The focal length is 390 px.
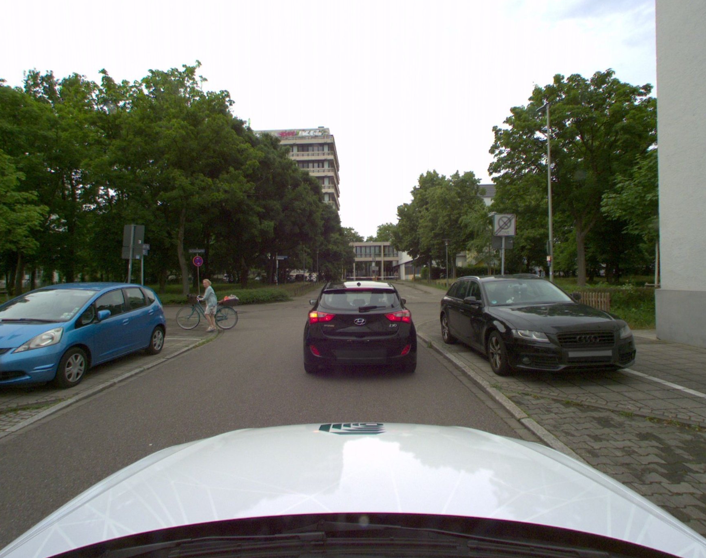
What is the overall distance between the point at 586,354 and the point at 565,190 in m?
22.3

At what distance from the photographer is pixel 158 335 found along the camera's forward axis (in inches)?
332

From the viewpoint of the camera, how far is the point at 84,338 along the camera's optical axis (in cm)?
602

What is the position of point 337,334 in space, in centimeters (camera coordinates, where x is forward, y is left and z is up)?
(568, 25, -79)

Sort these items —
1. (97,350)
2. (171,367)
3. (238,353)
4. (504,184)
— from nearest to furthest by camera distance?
1. (97,350)
2. (171,367)
3. (238,353)
4. (504,184)

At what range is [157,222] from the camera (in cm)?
2366

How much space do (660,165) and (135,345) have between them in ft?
35.8

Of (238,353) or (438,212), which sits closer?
(238,353)

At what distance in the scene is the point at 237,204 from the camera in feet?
87.7

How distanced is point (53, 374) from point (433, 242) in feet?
130

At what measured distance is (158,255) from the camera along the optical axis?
31.9 m

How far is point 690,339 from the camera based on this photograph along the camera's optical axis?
7314 millimetres

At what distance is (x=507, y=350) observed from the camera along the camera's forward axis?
17.8 feet

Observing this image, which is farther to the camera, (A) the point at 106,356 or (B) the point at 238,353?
(B) the point at 238,353

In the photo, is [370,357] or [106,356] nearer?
[370,357]

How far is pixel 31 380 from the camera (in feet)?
17.3

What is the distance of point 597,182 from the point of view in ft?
81.0

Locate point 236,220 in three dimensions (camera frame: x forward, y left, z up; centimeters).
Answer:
(3266, 983, 488)

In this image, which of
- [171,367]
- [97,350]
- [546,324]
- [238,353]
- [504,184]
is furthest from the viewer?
[504,184]

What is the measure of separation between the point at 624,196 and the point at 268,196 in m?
21.9

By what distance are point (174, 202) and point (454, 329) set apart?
20.3 meters

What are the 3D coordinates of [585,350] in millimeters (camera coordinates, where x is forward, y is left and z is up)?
(5054, -2927, -892)

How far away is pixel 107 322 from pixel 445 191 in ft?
129
